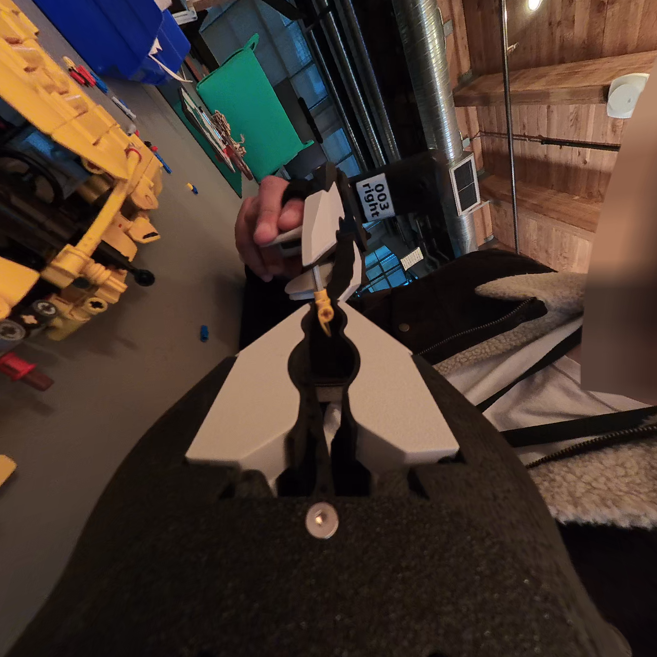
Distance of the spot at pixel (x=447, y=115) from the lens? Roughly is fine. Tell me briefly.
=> Approximately 3.16 meters.
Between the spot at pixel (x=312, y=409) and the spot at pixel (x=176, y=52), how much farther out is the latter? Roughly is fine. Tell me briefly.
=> Roughly 0.17 meters.
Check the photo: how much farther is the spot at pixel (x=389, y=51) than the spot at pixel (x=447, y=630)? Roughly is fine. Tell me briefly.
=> 4.12 meters behind.
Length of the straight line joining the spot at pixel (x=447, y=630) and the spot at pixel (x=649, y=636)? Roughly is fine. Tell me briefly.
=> They're about 0.25 meters apart.
